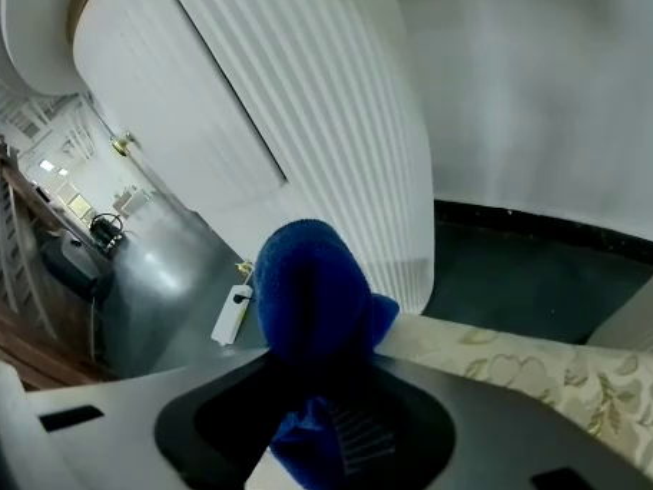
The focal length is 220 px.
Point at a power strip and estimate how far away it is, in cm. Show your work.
Position in the image: (228, 314)
Endpoints: (220, 344), (244, 283)
Size in the image = √((244 − 220)² + (344 − 283)²) = 66 px
Physical size ≈ 24.6 cm
Depth = focal length × physical size / size in the image = 220 × 24.6 / 66 = 82.0 cm
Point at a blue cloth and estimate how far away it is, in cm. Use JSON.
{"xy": [311, 287], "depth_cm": 9.4}
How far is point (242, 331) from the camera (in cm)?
71.6
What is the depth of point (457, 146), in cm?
44.4
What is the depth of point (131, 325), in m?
1.02
